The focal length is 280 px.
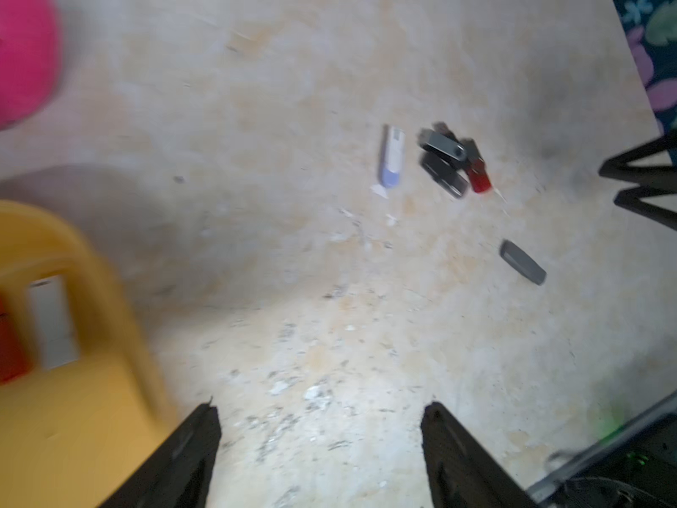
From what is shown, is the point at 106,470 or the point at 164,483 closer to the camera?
the point at 164,483

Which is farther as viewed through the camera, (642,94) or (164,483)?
(642,94)

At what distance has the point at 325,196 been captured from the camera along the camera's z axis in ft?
0.857

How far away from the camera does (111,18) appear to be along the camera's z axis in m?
0.231

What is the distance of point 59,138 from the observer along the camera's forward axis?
0.679ft

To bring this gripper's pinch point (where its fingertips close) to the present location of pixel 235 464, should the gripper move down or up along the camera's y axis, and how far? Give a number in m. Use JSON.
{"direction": "down", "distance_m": 0.096}

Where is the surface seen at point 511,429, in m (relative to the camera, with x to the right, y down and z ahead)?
(0.166, 0.158, 0.280)

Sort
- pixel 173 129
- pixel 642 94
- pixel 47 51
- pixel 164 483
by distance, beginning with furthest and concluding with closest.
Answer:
pixel 642 94, pixel 173 129, pixel 47 51, pixel 164 483

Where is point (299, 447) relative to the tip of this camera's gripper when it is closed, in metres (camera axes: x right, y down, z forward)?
(-0.027, 0.092, 0.128)

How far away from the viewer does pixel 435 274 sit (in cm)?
28.2

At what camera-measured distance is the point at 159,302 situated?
0.687 feet

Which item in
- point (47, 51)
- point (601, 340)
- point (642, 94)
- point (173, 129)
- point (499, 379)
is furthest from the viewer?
point (642, 94)

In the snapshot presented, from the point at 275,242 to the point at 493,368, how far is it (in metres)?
0.239

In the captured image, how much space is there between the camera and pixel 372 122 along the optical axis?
288 millimetres

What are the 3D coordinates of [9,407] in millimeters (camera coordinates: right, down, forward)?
(-212, 93, 174)

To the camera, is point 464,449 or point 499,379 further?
point 499,379

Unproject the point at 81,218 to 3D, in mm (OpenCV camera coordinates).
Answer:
(-190, -25, 203)

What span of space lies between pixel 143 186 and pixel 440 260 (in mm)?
269

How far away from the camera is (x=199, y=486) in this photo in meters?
0.080

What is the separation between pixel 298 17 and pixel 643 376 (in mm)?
529

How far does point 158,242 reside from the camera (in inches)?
8.48

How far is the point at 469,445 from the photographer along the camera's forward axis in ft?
0.245

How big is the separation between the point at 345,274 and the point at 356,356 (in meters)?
0.067

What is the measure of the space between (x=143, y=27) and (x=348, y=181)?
8.47 inches

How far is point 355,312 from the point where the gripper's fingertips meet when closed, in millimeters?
159

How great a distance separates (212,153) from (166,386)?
0.573 ft

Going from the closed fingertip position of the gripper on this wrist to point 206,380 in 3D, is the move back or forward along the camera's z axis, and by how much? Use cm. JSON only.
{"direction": "forward", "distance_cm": 11.6}
